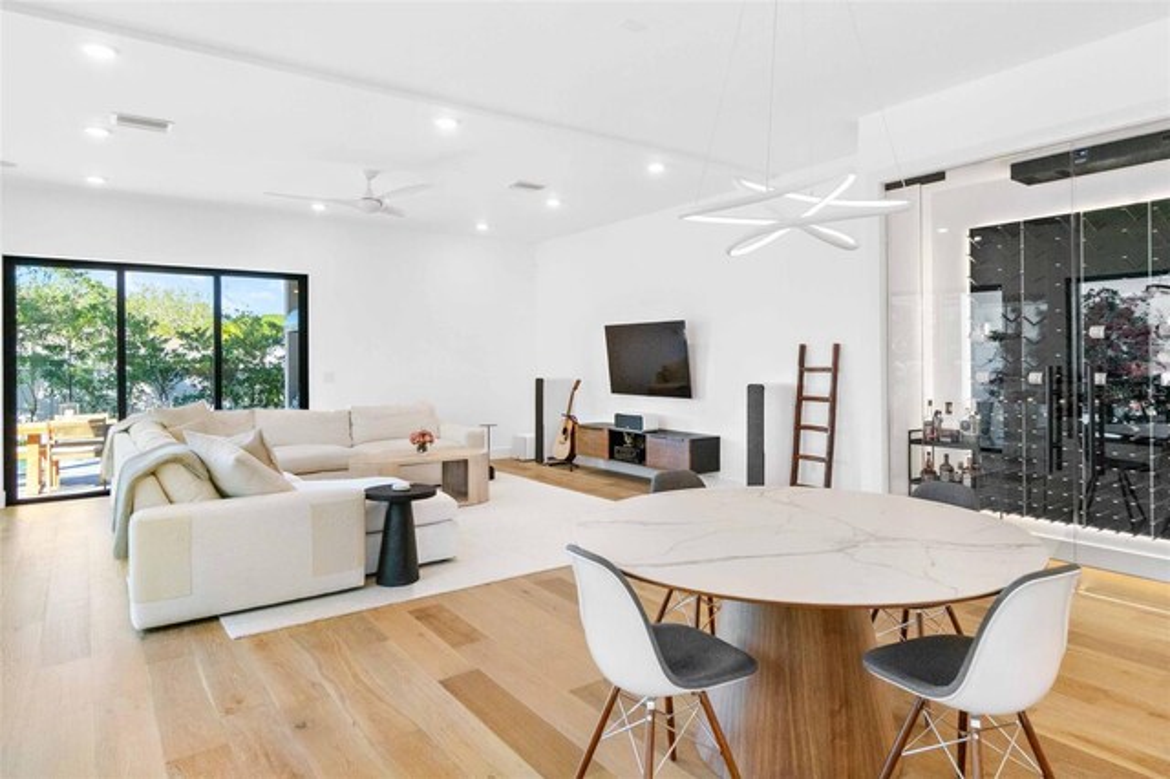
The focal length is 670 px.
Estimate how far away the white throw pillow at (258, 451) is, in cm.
428.1
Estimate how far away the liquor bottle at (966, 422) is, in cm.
479.7
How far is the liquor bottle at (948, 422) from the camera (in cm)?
483.6
